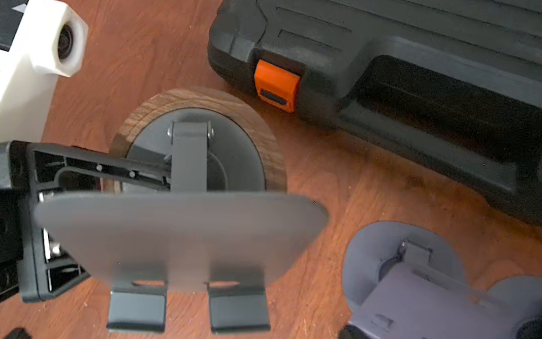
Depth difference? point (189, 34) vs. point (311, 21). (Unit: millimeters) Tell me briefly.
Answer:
Looks like 95 millimetres.
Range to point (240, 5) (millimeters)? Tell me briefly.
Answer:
Around 279 millimetres.
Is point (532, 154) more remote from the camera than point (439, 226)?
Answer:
no
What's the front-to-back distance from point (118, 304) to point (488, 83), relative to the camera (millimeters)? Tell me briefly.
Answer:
The gap is 126 millimetres.
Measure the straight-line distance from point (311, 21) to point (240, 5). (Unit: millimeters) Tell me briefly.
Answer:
The distance is about 58 millimetres.
